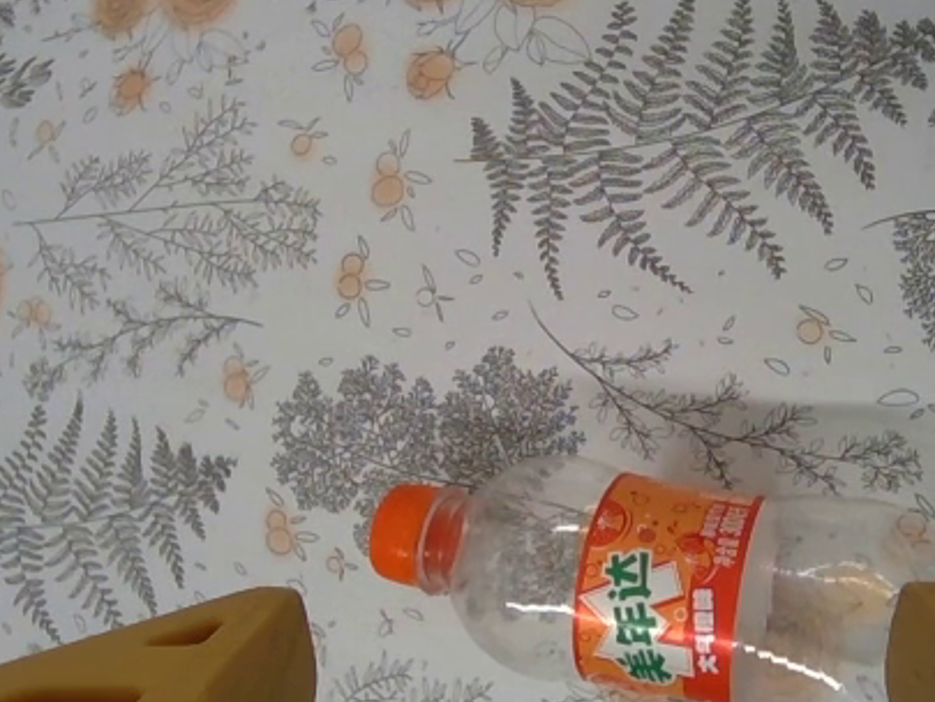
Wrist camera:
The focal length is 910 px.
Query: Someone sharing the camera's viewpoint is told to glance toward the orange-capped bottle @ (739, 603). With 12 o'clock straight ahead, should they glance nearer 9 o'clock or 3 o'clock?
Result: 3 o'clock
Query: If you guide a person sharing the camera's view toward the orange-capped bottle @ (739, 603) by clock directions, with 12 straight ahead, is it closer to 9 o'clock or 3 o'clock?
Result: 3 o'clock
